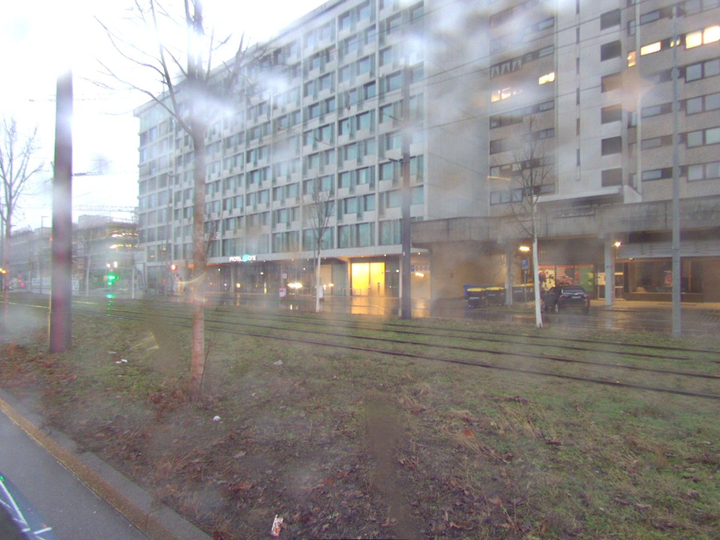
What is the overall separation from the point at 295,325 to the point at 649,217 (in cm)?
2516

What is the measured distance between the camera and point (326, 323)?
14.7m

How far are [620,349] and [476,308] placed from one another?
2268 centimetres

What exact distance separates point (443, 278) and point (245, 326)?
30.4 metres

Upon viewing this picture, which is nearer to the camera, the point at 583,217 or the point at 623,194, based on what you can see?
the point at 583,217

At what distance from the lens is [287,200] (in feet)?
178

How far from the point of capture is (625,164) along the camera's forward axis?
4040cm

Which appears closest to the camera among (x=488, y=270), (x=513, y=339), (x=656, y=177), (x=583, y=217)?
(x=513, y=339)

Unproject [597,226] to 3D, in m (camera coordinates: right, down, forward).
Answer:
(16.05, -2.87, 30.27)

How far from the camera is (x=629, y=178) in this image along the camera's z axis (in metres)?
40.5

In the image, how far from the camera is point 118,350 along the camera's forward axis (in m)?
8.99

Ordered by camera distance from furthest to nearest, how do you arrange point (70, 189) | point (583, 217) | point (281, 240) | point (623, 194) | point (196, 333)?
1. point (281, 240)
2. point (623, 194)
3. point (583, 217)
4. point (196, 333)
5. point (70, 189)

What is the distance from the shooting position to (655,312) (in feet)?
85.6

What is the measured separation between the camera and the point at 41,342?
10.2 meters

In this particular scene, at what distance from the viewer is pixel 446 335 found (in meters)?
11.6

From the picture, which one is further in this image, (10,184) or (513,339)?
(10,184)

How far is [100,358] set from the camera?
26.5ft

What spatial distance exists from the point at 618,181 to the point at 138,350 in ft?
135

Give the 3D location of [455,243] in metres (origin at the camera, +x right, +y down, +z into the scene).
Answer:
(8.95, -2.45, 41.95)

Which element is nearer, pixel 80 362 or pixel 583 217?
pixel 80 362

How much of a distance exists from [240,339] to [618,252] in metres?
34.4

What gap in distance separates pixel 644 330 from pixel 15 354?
49.7 ft

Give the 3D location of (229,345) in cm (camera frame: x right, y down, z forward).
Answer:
(-284, 160, 978)
